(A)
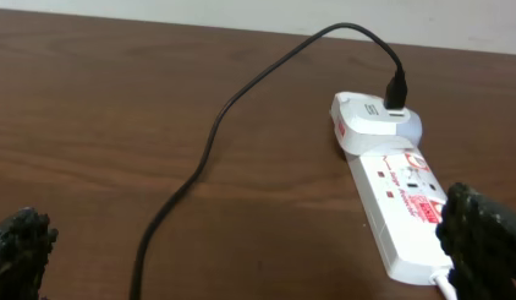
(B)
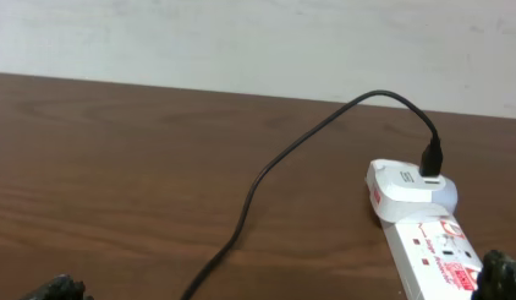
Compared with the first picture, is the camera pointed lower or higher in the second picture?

higher

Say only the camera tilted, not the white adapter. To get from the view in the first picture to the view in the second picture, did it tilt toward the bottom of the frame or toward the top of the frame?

toward the top of the frame

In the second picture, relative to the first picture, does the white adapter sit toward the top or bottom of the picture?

bottom

